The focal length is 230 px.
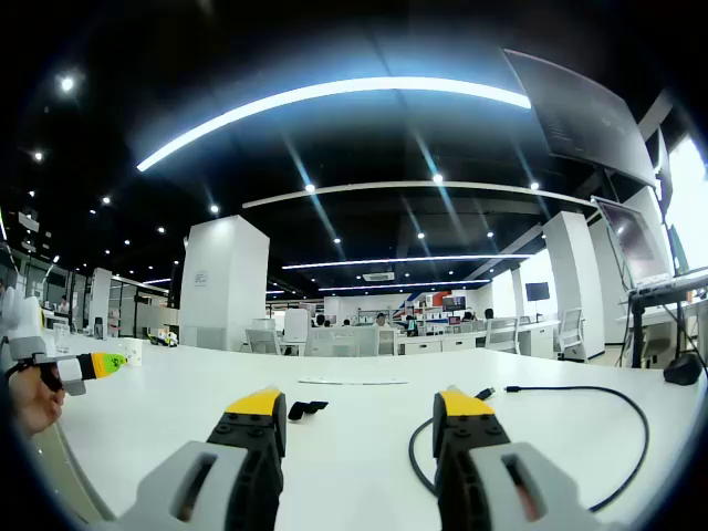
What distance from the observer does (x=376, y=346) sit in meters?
1.241

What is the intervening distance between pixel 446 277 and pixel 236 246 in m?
4.475

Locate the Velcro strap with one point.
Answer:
(308, 408)

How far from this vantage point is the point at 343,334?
4.354ft

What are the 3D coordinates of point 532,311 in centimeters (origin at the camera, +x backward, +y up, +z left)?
(-461.0, -73.1, -442.0)

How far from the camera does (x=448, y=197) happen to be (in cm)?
329.8

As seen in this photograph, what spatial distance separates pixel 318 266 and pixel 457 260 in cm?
331.8

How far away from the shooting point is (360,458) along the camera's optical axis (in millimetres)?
197

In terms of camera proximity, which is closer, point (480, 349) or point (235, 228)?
point (480, 349)

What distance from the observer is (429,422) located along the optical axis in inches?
10.93

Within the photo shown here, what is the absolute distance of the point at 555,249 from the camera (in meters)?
3.101

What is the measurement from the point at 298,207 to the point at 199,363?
3310 millimetres

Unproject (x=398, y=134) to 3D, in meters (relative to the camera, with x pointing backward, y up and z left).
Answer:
(-2.217, 1.670, -0.475)

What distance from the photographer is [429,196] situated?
11.039 feet

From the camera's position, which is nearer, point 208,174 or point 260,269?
point 208,174

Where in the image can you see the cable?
(646,430)

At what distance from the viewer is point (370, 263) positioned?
17.424 ft

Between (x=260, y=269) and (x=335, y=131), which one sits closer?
(x=335, y=131)

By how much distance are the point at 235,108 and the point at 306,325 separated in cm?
240.0
